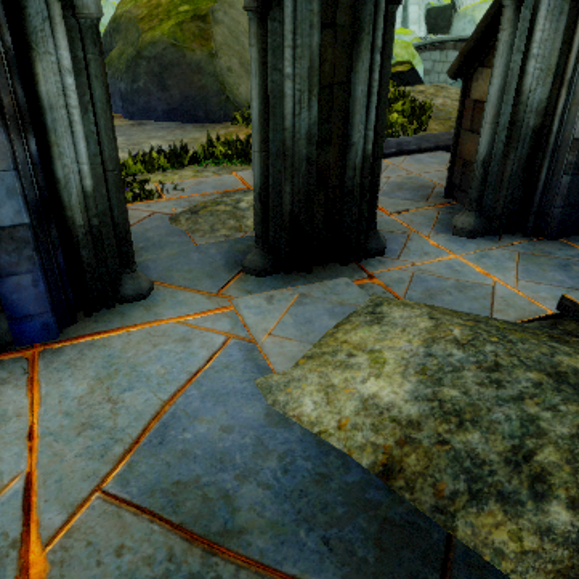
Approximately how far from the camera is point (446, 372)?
9.72 ft

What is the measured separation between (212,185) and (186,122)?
6206 mm

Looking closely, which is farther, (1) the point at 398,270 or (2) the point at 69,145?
(1) the point at 398,270

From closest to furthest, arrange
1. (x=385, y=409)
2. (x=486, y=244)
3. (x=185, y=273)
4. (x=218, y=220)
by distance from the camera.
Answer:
(x=385, y=409)
(x=185, y=273)
(x=486, y=244)
(x=218, y=220)

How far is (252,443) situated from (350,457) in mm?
518

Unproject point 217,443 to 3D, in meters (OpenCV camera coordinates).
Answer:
(-0.40, 0.83, 2.75)

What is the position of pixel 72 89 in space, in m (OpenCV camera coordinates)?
(-1.38, -1.27, 3.13)

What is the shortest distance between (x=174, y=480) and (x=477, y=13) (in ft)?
106

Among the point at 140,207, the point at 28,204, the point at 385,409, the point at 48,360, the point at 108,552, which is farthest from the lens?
the point at 140,207

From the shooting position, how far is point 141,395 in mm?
3067

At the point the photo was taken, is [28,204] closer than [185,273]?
Yes

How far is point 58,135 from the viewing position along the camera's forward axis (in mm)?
3197

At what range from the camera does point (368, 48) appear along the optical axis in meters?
3.79

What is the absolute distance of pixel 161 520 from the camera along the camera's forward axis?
2.33m

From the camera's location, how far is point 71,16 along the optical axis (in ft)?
10.0

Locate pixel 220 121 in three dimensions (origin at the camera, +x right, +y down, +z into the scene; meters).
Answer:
(-1.65, -3.92, 11.80)

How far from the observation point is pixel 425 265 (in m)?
4.68

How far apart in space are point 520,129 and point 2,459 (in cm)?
475

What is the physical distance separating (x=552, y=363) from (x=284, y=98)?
8.07ft

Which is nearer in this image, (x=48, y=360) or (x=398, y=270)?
(x=48, y=360)

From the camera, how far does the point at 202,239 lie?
507cm

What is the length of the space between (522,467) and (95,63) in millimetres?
3346

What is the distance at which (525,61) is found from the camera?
4.53 meters
